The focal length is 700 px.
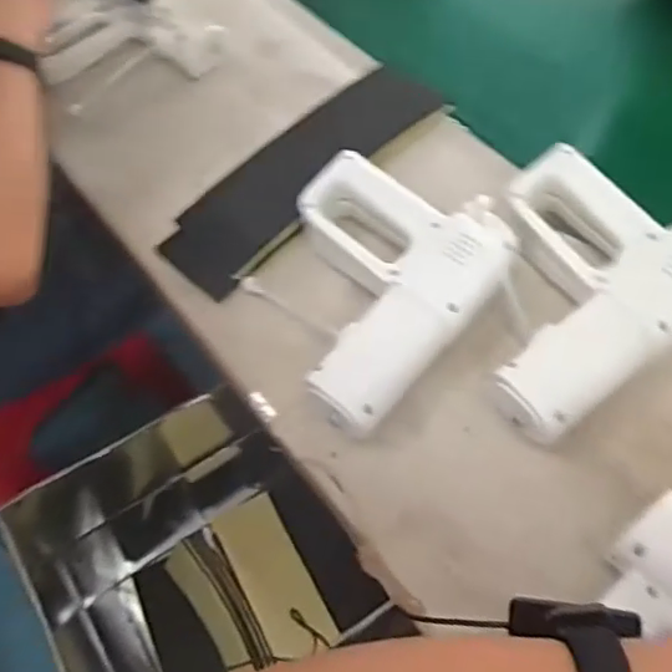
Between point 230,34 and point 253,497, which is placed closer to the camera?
point 230,34

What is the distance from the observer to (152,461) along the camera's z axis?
3.676 ft

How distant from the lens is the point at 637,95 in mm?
782

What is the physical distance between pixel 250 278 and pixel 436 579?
30.0 cm

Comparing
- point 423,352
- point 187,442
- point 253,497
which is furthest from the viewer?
point 253,497

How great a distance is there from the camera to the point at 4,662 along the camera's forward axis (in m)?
1.17

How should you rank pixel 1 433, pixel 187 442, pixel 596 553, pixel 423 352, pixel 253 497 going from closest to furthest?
pixel 596 553
pixel 423 352
pixel 1 433
pixel 187 442
pixel 253 497

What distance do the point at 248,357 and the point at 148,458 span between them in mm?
604

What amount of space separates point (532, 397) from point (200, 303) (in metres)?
0.29

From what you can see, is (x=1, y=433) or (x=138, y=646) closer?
(x=1, y=433)

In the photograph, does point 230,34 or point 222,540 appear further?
point 222,540

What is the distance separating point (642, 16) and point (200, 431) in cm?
85.7

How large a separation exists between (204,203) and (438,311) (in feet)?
0.87

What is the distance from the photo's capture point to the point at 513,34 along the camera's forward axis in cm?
79.8

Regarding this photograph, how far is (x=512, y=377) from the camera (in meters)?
0.51

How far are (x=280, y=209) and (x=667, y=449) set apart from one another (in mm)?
377

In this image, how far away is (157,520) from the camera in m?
1.21

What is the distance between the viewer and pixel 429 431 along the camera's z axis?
540mm

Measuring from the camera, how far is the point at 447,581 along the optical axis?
483mm

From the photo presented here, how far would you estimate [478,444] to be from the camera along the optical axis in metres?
0.52

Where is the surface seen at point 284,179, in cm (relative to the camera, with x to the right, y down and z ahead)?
(-4.7, -14.4, 63.6)

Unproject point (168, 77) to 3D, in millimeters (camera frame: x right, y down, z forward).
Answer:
(-183, -283, 757)

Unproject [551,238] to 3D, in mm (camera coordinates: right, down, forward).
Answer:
(175, -79, 560)
